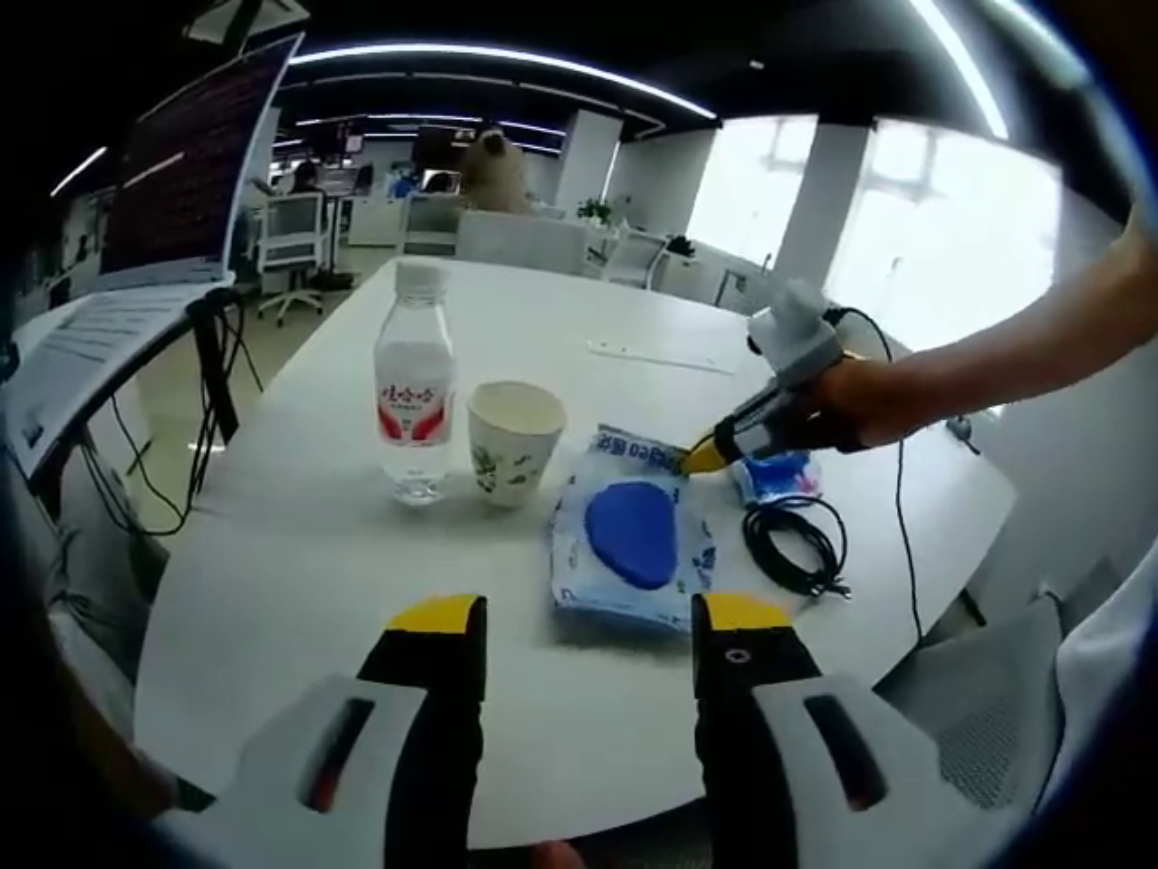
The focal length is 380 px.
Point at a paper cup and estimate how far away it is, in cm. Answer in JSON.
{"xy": [516, 417], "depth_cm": 28.6}
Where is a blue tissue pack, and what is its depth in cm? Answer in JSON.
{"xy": [625, 515], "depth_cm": 30.2}
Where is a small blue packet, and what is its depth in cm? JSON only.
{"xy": [621, 457], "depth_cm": 36.5}
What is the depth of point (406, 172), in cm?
415.3
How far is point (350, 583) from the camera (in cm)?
19.8
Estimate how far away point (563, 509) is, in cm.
29.6
